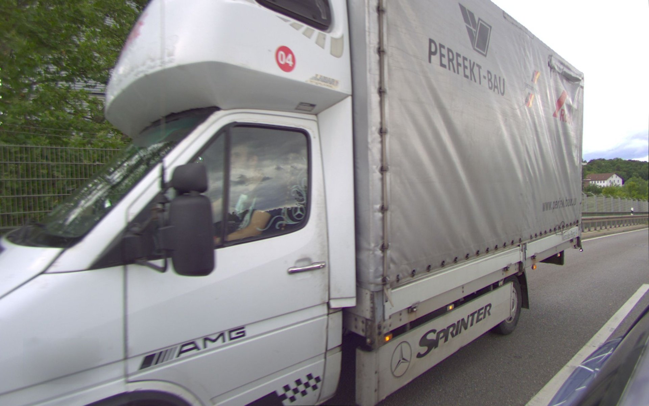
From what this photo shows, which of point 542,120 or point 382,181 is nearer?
point 382,181

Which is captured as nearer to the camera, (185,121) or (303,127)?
(303,127)

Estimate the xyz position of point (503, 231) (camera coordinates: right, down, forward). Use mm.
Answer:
(1685, 290, 3090)

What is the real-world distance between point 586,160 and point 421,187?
461 centimetres

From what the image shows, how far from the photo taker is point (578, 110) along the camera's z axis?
4.77 metres

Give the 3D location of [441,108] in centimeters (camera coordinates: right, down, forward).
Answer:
(83, -60, 228)

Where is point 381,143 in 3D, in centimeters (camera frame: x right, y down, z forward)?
(37, -33, 206)

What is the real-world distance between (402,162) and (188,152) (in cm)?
208

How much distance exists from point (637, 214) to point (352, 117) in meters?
34.0

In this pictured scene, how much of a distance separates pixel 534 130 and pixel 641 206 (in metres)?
40.1

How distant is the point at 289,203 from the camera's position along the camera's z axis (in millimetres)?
2056

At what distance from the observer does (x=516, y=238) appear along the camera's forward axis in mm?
3379

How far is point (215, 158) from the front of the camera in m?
1.64

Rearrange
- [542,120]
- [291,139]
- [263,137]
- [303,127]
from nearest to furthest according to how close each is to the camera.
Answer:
[263,137] → [303,127] → [291,139] → [542,120]

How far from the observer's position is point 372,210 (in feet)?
7.03

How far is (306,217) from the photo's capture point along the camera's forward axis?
221cm

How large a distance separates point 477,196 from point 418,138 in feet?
2.84

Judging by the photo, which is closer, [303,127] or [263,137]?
[263,137]

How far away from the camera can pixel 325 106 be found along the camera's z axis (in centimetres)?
199

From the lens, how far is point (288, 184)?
2190mm

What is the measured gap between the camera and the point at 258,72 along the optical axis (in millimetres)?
1517

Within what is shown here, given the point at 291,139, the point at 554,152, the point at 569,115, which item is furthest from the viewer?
the point at 569,115

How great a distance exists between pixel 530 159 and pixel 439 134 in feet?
6.04
